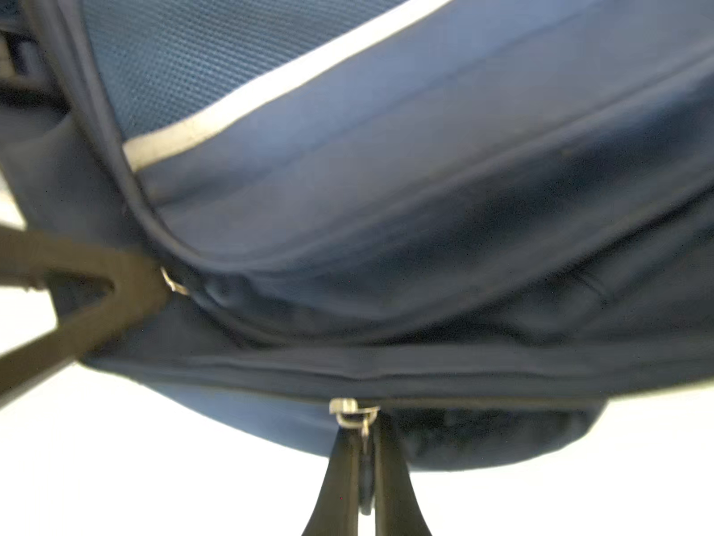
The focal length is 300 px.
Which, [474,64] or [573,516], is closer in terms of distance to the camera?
[474,64]

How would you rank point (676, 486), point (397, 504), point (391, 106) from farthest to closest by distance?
point (676, 486) > point (391, 106) > point (397, 504)

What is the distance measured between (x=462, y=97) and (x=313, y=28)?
1.78 inches

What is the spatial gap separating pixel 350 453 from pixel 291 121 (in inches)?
3.33

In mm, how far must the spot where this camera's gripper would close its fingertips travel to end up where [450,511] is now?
106

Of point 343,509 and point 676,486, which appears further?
point 676,486

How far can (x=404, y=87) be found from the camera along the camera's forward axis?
8.0 centimetres

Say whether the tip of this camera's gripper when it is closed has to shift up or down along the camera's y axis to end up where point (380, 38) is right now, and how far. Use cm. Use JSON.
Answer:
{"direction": "up", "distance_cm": 10.7}

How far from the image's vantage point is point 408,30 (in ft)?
0.261

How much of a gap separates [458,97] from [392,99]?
0.018 m

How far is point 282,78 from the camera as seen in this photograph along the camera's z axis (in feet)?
0.276

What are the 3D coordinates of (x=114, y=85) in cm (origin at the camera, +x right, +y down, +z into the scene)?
(-7.4, -5.2, 9.2)

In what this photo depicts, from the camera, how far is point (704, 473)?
149 millimetres

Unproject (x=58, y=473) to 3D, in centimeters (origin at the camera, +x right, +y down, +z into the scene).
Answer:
(-16.6, 10.7, 17.6)

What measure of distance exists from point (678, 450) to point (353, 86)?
0.225 meters

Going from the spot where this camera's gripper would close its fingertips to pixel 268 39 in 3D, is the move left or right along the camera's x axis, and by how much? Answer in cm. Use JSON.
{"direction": "left", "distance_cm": 2.7}

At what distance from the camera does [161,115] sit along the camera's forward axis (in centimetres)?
8.9

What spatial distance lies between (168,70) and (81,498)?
21.6cm

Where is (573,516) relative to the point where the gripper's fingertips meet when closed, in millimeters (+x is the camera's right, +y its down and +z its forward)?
(109, 71, 58)

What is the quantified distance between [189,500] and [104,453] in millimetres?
55

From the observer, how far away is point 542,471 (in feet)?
0.509

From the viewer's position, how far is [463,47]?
7.8 centimetres

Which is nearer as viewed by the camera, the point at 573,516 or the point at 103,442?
the point at 573,516

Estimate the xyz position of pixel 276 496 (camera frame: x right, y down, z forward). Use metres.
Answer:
(-0.043, 0.116, 0.166)

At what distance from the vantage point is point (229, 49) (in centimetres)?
8.7

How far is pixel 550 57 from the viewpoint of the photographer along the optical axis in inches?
2.96

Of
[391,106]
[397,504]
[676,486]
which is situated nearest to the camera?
[397,504]
